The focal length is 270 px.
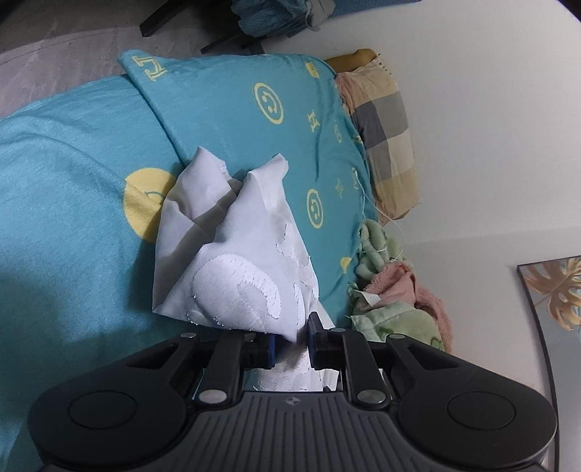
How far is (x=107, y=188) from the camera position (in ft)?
0.482

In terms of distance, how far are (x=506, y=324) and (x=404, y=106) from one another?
1.119 meters

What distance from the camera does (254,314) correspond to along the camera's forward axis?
0.351ft

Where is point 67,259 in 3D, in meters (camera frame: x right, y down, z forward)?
(-0.134, 0.003, 0.119)

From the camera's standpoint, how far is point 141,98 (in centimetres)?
18.4

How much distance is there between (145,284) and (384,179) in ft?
3.542

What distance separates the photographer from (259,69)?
0.380 metres

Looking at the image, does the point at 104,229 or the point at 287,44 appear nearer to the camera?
the point at 104,229

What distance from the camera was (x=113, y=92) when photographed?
162mm

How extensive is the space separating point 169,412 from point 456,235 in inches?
67.94

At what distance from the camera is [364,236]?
3.007 ft

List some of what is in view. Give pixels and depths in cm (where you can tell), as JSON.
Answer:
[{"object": "big bed", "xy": [65, 174], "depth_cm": 11.9}, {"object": "checked pillow", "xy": [385, 123], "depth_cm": 94.8}, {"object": "white cloth", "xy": [232, 254]}, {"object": "white wall", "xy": [472, 127], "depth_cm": 102.1}]

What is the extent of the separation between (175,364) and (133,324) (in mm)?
111

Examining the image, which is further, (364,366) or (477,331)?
(477,331)

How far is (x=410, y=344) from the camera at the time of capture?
8.8 centimetres

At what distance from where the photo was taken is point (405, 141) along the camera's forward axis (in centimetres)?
102.5

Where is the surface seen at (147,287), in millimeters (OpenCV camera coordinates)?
(-102, 24, 171)

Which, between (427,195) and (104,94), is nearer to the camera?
(104,94)
